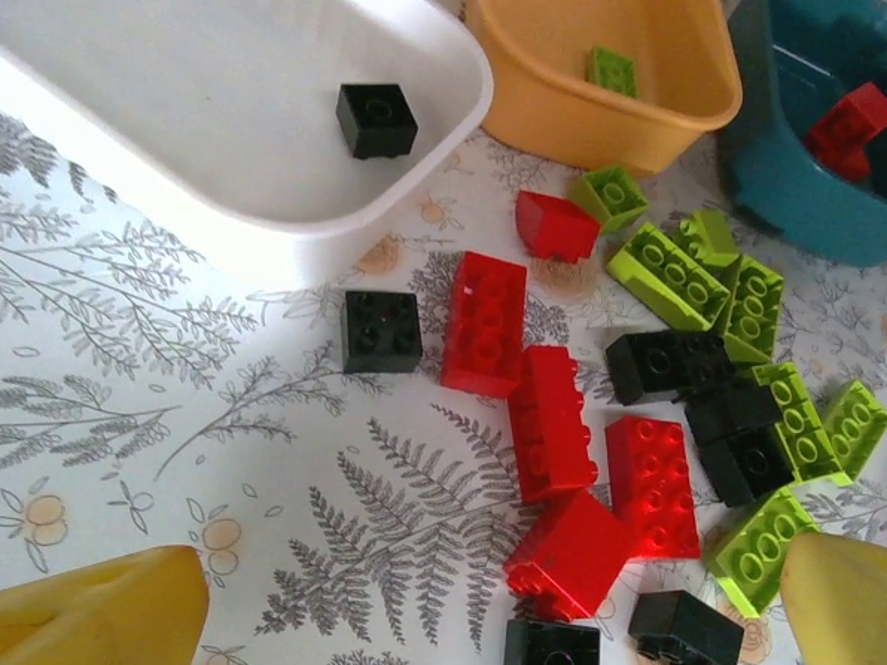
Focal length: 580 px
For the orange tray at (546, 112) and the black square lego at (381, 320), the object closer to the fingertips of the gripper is the black square lego.
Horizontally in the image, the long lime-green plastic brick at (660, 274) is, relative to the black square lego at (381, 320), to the right.
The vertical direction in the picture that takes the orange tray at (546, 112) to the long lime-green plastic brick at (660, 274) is down.
